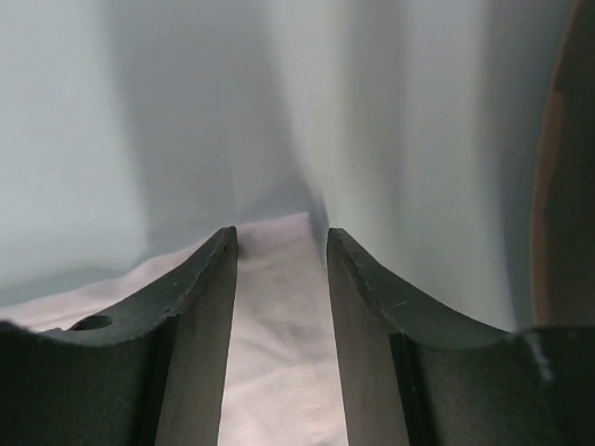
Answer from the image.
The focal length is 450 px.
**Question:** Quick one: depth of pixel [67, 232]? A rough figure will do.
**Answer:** The camera is 17 cm from pixel [67, 232].

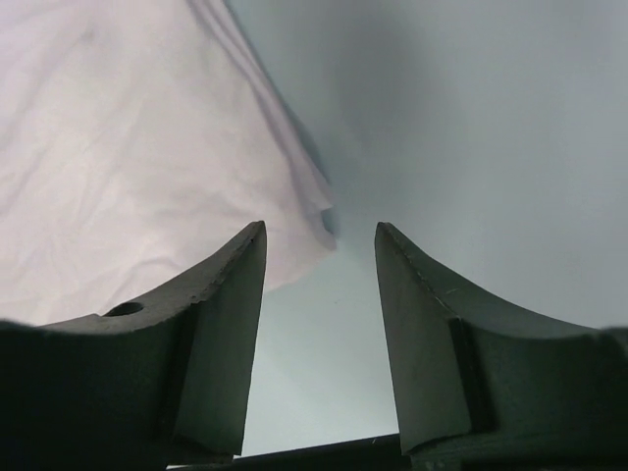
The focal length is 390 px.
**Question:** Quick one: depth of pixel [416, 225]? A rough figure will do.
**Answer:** The camera is 17 cm from pixel [416, 225].

